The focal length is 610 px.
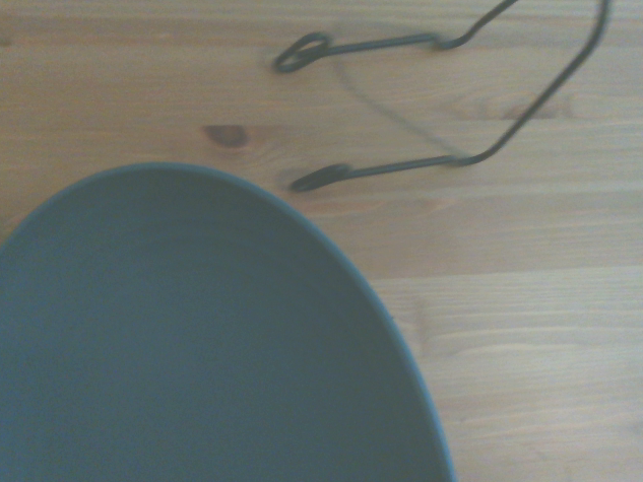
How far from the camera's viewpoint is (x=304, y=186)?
355mm

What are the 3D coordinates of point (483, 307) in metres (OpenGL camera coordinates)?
(0.094, -0.039, -0.361)

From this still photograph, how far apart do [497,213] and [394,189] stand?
0.064m

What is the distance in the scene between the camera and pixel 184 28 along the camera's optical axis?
0.363m

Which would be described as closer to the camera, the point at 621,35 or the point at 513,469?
the point at 513,469

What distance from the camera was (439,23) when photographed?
38.3 centimetres

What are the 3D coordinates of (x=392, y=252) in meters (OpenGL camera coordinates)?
(0.042, -0.007, -0.359)

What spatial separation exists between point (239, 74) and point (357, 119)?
0.243 feet

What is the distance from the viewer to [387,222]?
1.185ft

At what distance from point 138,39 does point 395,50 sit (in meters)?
0.152

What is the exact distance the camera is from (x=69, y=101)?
0.349 metres

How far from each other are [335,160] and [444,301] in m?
0.105

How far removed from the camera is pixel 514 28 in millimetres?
389

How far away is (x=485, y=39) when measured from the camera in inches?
15.17

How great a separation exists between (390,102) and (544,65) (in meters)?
0.102

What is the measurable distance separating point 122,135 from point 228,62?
7.5cm

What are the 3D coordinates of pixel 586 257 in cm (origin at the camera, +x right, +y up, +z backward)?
(15.9, -1.0, -37.3)

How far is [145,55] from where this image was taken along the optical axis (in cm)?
35.8

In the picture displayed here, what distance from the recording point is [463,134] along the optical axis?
37.5 cm
